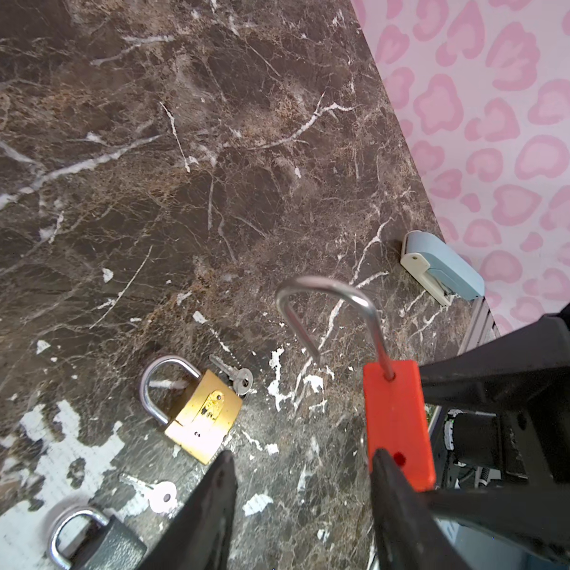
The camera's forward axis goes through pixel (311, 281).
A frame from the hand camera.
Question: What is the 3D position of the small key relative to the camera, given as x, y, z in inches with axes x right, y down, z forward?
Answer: (-2.1, 2.8, 10.2)

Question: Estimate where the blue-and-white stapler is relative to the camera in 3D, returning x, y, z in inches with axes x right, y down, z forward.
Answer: (7.9, -0.8, 17.9)

